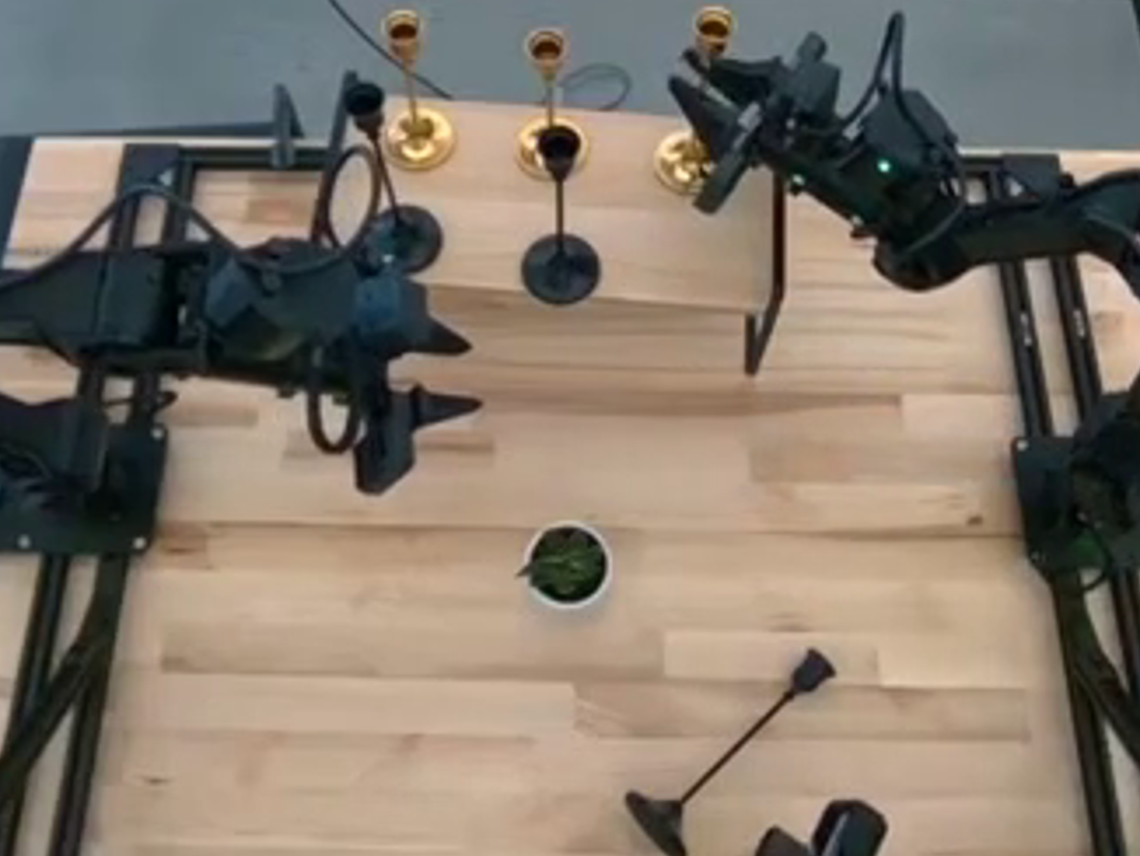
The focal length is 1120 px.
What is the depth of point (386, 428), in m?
0.730
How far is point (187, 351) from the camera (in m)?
0.661
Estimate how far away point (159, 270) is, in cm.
68.2
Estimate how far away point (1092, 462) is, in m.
0.919
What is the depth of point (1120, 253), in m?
0.739
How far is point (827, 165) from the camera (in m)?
0.906
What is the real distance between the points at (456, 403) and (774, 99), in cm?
38.2
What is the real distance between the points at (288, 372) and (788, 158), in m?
0.441
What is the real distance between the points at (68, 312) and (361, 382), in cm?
18.9
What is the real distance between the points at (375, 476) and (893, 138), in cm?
45.1
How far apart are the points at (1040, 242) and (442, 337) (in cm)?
43.7
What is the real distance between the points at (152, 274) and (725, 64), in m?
0.501
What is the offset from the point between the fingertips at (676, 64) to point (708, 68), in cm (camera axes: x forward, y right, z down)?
0.6, 2.7, 0.2
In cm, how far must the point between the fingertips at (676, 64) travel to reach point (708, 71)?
3.0
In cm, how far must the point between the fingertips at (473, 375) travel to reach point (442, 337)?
3.8
